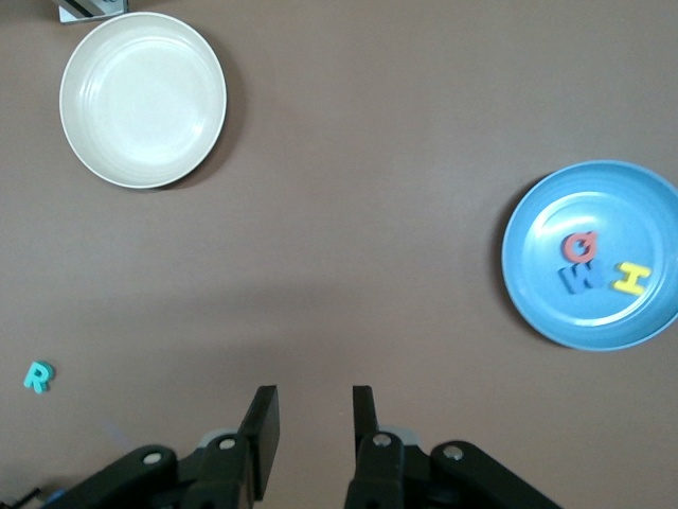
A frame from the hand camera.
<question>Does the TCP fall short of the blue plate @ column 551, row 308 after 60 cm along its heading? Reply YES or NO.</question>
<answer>NO</answer>
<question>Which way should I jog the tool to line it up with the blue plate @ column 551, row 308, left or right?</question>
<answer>That's right.</answer>
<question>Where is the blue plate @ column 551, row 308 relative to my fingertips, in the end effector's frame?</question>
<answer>It's 24.2 cm right, 2.9 cm down and 27.6 cm forward.</answer>
